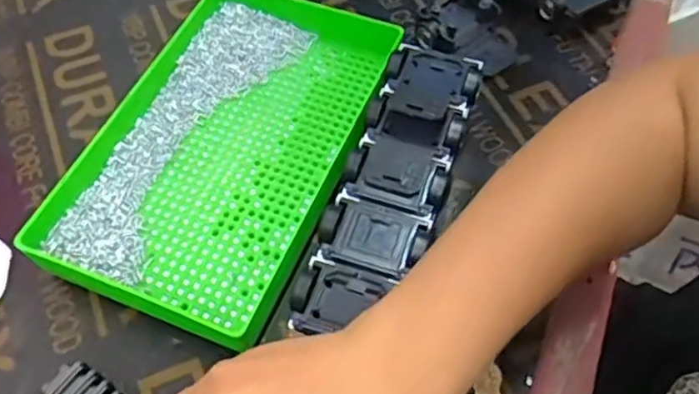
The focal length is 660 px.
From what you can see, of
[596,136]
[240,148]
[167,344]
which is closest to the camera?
[596,136]

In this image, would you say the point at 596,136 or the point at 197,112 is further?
the point at 197,112

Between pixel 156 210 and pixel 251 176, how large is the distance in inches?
2.48

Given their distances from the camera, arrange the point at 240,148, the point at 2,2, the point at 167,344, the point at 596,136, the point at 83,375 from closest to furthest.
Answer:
1. the point at 596,136
2. the point at 83,375
3. the point at 167,344
4. the point at 240,148
5. the point at 2,2

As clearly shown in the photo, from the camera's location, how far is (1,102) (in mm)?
483

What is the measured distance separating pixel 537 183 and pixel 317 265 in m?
0.128

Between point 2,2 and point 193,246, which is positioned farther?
point 2,2

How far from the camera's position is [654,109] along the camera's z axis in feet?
1.045

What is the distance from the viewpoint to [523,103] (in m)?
0.469

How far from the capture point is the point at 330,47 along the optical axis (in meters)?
0.485

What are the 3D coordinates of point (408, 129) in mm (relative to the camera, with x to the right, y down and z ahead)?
(36, -41, 404)

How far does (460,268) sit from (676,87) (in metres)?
0.147

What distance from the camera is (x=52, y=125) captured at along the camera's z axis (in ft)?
1.543

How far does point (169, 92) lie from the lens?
457mm

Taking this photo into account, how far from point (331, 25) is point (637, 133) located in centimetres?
24.2

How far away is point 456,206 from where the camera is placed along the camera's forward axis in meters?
0.430

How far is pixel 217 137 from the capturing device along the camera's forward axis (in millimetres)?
447

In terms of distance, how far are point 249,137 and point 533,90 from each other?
20.5 cm

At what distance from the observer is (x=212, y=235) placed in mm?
406

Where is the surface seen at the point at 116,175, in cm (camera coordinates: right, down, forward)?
(-14.9, -1.4, 42.3)

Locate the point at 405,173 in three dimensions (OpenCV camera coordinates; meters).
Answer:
(0.033, -0.014, 0.387)

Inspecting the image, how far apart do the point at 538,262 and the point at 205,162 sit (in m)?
0.238

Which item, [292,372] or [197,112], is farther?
[197,112]
